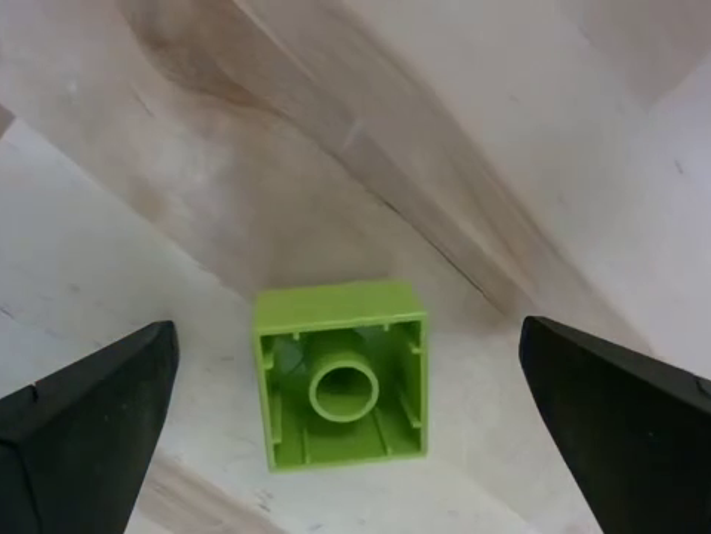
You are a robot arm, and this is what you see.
i need the depth for point <451, 292>
Answer in a sentence.
Answer: The camera is 11.4 centimetres from point <451, 292>.
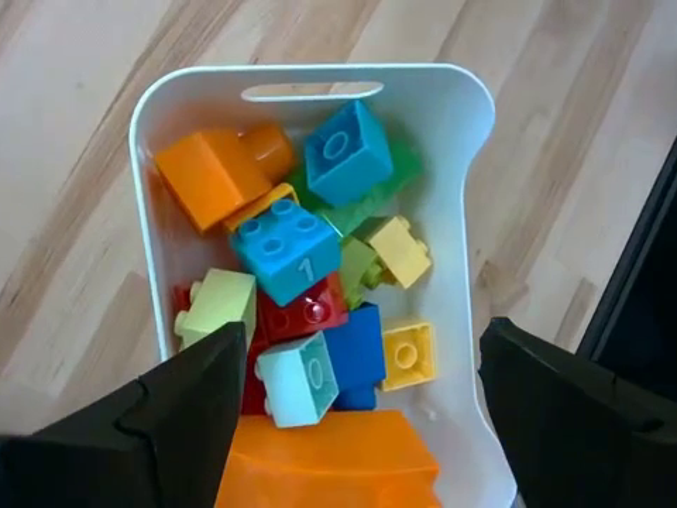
i need the depth for point <6, 298>
Answer in a sentence.
Answer: The camera is 19.8 centimetres from point <6, 298>.
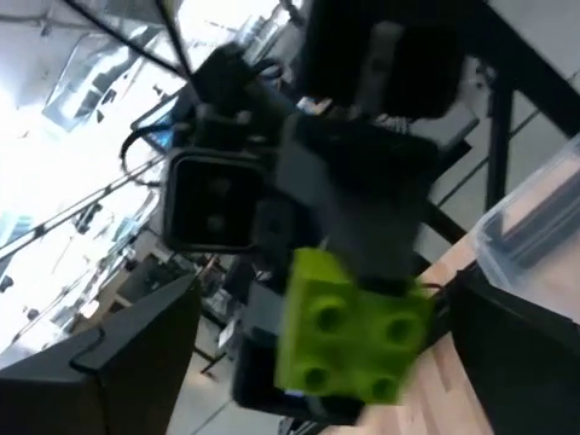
i need the depth for point <105, 128>
Answer in a sentence.
Answer: The camera is 379.4 centimetres from point <105, 128>.
